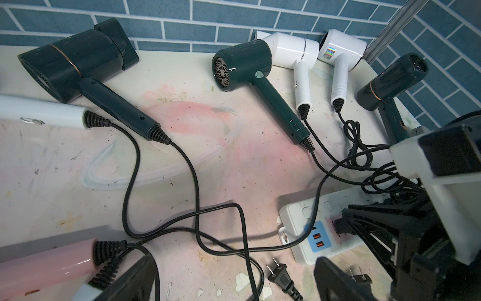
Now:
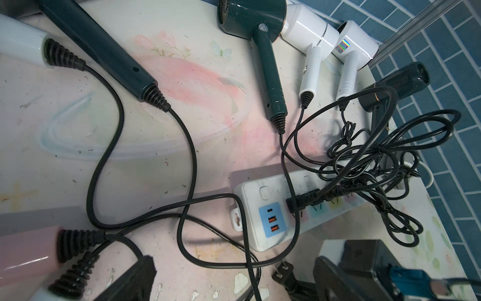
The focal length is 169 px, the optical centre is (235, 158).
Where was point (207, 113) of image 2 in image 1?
[202, 138]
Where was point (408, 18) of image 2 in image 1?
[396, 10]
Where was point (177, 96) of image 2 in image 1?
[178, 130]
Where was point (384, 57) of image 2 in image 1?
[382, 49]
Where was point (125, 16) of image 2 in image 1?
[137, 80]
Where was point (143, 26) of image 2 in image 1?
[149, 84]
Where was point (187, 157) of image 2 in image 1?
[189, 176]
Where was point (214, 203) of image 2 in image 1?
[214, 213]
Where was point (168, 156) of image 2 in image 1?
[173, 178]
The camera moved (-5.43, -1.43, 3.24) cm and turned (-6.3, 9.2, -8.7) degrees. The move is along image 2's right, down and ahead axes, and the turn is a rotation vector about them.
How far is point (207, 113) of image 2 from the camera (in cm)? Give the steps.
In image 1: (202, 138)
Lens distortion: small
With the camera's turn undone = (202, 138) rotated by (6.3, -9.2, 8.7) degrees = (177, 110)
Disparity in x = 177 - 207 = -30 px
Pixels from centre = 177 - 235 = -58 px
Depth = (focal length * move right - pixels from centre * move ahead) / disparity = (169 * (-5.43) - (-58) * 3.24) / (-30) = (-917.67 - (-187.92)) / (-30) = -729.75 / (-30) = 24.3 cm
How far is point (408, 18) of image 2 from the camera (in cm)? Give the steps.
In image 1: (396, 10)
Lens distortion: small, but non-square pixels can throw off triangulation
Depth ~ 49.3 cm
